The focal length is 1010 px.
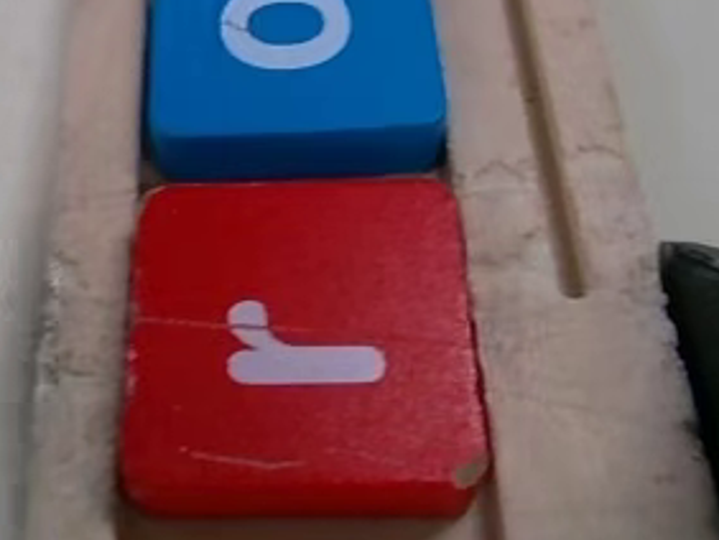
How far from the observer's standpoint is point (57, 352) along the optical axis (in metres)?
0.086

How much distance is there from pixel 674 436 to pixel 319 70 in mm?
45

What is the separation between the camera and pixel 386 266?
8.8cm

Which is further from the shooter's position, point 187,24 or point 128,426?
point 187,24

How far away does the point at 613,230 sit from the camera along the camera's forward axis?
0.316ft

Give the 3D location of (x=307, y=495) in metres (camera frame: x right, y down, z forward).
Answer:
(-0.004, 0.017, 0.078)

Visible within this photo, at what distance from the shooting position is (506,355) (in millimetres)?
89

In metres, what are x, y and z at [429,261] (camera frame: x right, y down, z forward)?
(0.006, -0.001, 0.089)

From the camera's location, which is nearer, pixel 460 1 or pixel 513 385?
pixel 513 385

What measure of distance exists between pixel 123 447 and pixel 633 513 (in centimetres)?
4.0

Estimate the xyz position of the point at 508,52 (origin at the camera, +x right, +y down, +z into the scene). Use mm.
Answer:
(15, -23, 107)

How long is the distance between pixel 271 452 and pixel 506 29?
0.179 feet

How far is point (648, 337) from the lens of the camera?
91 mm

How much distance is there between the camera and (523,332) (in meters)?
0.090

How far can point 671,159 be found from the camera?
0.106m

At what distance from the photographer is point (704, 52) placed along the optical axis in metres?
0.112

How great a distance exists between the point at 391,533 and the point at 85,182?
43mm

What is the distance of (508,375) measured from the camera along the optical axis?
0.088 meters

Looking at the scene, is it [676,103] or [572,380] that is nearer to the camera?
[572,380]

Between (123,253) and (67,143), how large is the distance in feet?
0.048
